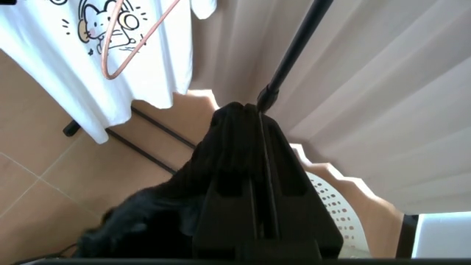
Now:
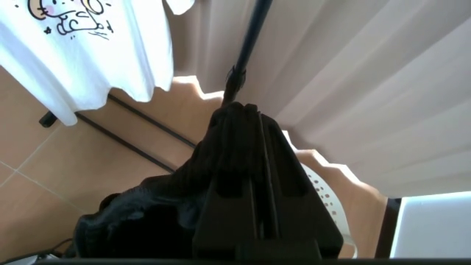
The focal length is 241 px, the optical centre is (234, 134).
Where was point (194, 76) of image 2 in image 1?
[210, 90]
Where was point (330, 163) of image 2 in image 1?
[344, 176]
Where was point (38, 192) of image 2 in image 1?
[60, 199]
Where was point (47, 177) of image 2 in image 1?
[68, 184]
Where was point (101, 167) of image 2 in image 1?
[120, 176]
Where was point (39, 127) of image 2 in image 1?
[62, 136]
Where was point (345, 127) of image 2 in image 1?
[361, 142]
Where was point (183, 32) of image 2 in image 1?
[204, 48]
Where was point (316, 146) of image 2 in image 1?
[330, 160]
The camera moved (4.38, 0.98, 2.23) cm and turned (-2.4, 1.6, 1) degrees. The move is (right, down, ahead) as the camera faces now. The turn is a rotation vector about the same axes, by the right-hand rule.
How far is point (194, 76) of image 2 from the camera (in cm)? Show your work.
Match in image 1: (210, 90)
Lens distortion: small
With the camera's turn undone = (210, 90) rotated by (2.4, -1.6, -1) degrees = (202, 80)
Parallax in x = 202 - 194 = 8 px, too small to triangulate
Estimated depth ≈ 129.1 cm
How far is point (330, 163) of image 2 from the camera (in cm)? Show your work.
Match in image 1: (344, 176)
Lens distortion: small
With the camera's turn undone = (344, 176) rotated by (2.4, -1.6, -1) degrees = (336, 163)
Parallax in x = 336 - 330 = 6 px, too small to triangulate
Estimated depth ≈ 132.5 cm
